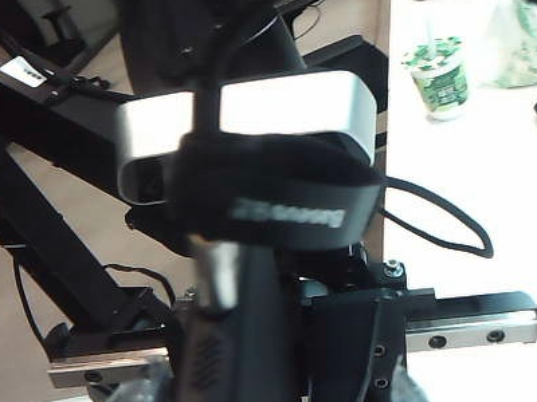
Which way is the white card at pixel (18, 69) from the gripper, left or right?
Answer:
left
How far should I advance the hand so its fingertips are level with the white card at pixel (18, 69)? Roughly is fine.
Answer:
about 24 cm
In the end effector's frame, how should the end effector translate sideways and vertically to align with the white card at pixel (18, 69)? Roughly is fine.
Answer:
17 cm to the left and 6 cm down
